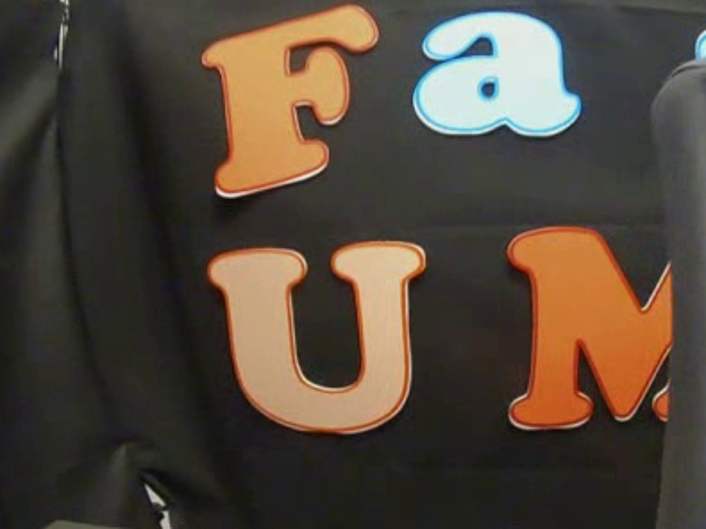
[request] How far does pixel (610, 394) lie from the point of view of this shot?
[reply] 75 centimetres
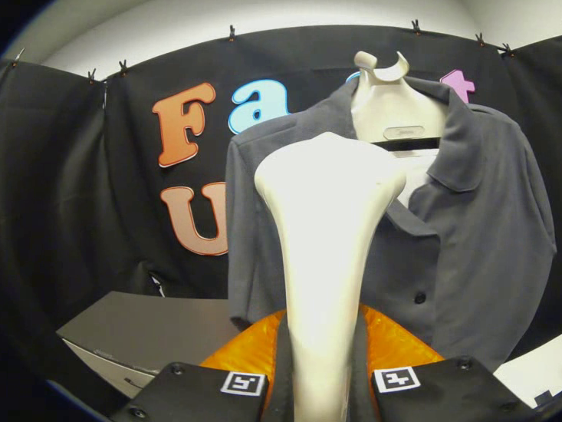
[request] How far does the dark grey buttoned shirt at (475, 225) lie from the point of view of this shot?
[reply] 23 centimetres
